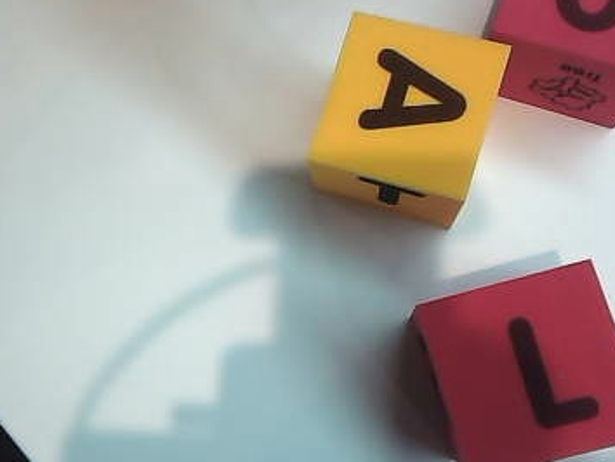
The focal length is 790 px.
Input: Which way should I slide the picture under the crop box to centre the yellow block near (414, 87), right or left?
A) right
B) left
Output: B
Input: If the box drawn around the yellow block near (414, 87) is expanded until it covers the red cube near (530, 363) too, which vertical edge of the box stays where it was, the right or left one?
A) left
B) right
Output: A
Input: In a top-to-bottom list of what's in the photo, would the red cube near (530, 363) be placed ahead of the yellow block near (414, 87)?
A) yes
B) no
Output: B
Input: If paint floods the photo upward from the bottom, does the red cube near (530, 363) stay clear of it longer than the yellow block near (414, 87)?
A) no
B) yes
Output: A
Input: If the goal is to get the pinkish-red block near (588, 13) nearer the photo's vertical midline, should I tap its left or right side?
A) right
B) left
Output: A
